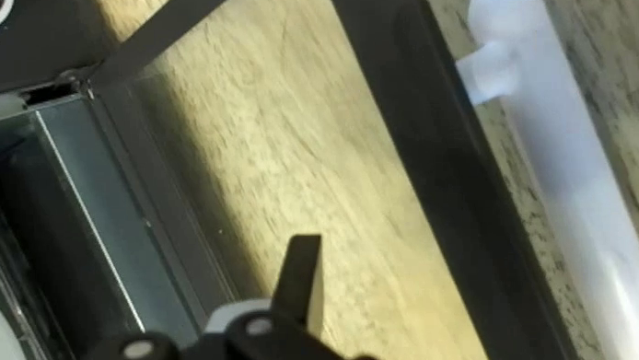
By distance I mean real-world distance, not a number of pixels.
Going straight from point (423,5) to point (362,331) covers 162 millimeters.
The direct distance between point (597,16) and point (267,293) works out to 184 millimeters.
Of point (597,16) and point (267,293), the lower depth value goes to point (597,16).
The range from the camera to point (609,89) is 189 millimeters.
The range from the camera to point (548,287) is 160 millimeters.
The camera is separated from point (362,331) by 278 millimeters.
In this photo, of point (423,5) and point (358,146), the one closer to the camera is point (423,5).
